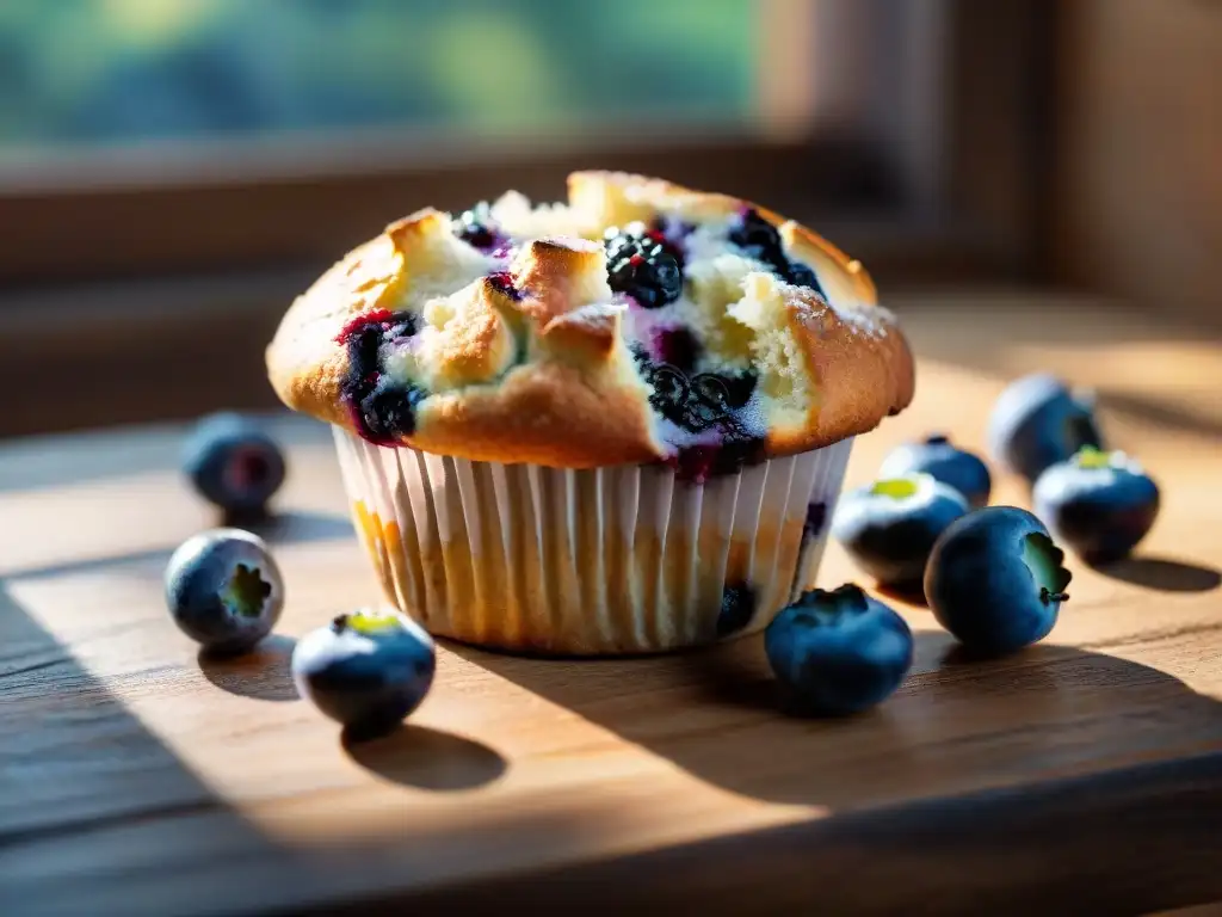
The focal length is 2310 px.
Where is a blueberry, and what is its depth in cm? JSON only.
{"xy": [997, 579], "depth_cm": 26.9}
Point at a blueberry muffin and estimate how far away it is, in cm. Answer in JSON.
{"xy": [596, 411], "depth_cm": 25.6}
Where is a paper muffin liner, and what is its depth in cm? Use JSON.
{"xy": [588, 546], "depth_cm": 27.2}
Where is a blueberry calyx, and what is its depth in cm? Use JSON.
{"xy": [1047, 567], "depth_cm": 27.2}
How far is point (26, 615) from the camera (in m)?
0.294
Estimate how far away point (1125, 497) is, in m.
0.306
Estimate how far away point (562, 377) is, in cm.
25.7
